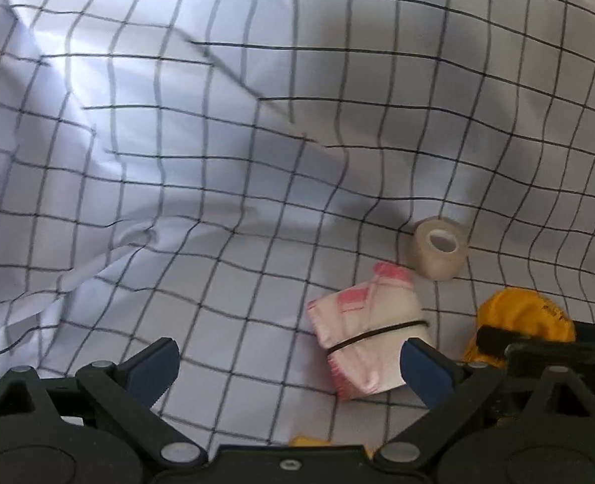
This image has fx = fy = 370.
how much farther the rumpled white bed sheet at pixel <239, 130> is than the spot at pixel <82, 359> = 1.8 inches
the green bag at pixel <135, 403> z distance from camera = Not visible
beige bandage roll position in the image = <441, 247>
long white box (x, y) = Not in the image
